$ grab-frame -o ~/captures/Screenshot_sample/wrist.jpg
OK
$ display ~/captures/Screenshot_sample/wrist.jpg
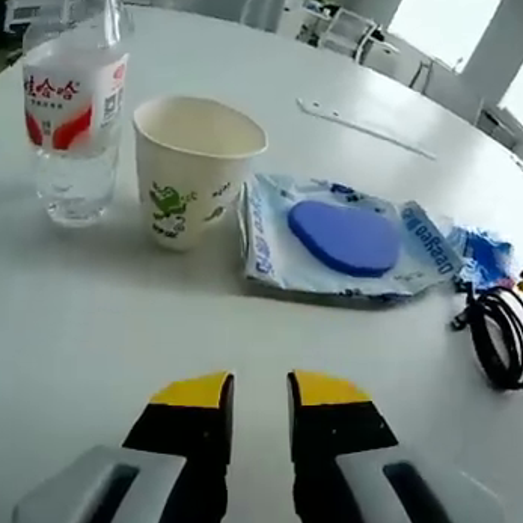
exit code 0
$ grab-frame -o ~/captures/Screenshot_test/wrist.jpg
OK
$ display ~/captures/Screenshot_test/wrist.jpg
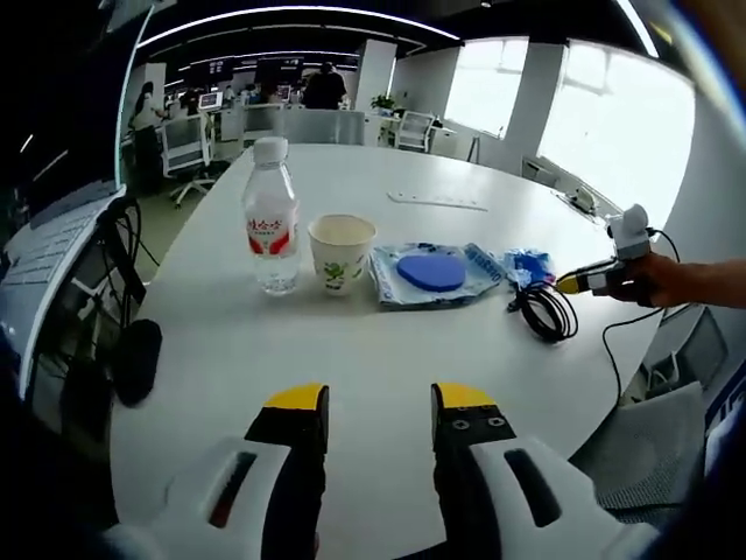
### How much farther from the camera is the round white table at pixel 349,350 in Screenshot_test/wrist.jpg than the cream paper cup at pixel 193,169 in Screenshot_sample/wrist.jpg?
8.9 cm

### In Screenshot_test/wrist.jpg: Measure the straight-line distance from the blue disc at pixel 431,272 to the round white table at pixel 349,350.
16.6 cm

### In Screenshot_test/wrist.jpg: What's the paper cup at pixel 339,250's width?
6.0 cm

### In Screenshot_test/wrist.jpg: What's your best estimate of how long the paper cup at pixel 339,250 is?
9.5 cm

